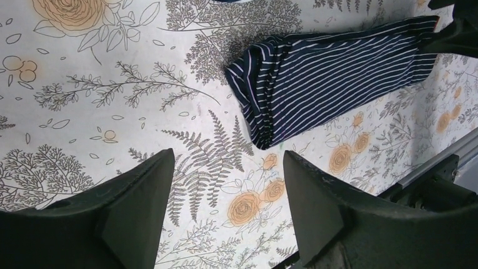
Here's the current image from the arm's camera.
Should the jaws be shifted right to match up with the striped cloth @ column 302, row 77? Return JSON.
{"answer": true}
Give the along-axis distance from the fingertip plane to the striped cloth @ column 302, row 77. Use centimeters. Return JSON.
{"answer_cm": 10.6}
